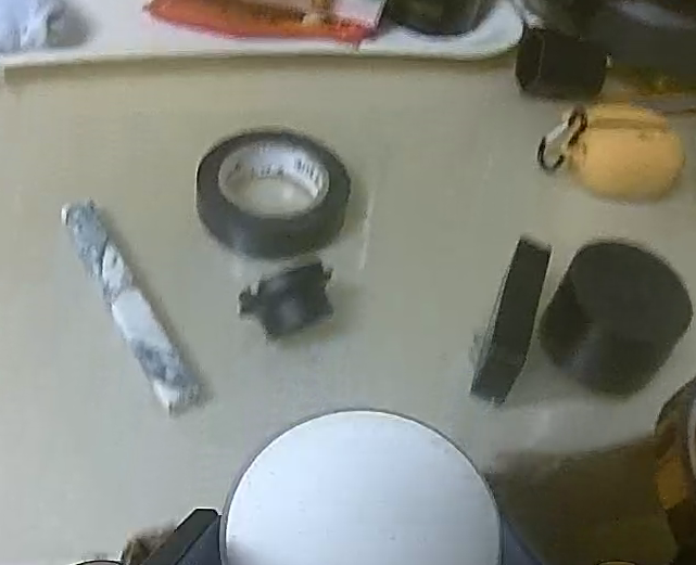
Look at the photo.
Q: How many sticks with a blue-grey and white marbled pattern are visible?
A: One marbled stick
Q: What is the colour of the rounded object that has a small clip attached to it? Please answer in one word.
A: Yellow
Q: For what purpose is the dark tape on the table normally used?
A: Binding or insulating things
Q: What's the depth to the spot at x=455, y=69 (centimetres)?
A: 49.0
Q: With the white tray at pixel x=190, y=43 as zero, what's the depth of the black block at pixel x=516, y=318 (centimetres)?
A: -13.0
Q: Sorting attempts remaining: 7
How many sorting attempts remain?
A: There are 7 sorting attempts remaining.
